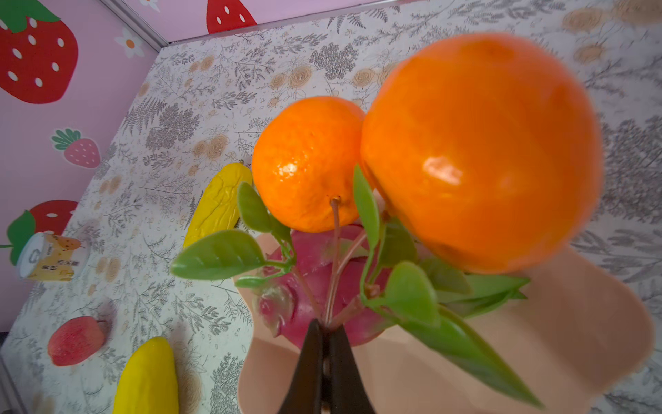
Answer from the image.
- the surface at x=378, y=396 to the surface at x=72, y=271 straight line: 55.6cm
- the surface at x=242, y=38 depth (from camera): 46.1cm
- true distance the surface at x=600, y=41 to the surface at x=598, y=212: 15.5cm
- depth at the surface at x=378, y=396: 17.7cm
